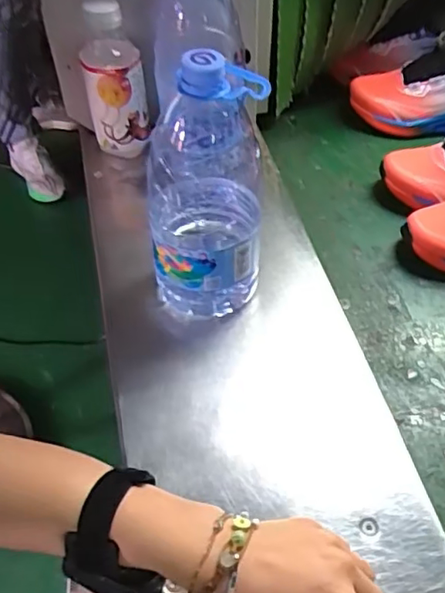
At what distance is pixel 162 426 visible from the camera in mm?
511

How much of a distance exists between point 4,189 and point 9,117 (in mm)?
249

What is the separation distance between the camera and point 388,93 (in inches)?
31.87

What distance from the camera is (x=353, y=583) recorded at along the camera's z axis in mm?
357

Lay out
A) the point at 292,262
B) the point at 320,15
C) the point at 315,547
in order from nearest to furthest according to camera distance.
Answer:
the point at 315,547 < the point at 292,262 < the point at 320,15

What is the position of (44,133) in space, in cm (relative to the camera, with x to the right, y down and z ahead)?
(-56.0, -51.8, 191.0)

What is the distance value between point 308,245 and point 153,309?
0.19m

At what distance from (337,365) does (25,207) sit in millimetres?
1519

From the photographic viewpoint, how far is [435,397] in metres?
0.55

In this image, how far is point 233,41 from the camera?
62.9 centimetres

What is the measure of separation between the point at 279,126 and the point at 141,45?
22.1 centimetres

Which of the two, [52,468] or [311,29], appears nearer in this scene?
[52,468]

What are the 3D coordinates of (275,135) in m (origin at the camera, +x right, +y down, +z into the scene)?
(0.077, -0.226, 0.819)

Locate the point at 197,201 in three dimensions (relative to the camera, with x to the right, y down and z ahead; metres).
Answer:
(-0.023, -0.090, 0.561)

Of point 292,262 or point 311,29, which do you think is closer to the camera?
point 292,262

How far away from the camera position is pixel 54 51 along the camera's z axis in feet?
2.28

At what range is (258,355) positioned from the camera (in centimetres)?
55.6

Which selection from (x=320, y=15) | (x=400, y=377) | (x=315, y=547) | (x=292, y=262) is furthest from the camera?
(x=320, y=15)

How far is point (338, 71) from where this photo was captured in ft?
2.95

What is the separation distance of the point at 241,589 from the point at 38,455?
161mm

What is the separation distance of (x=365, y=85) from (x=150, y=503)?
2.186ft

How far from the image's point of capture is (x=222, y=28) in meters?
0.62

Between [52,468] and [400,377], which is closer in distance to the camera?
[52,468]
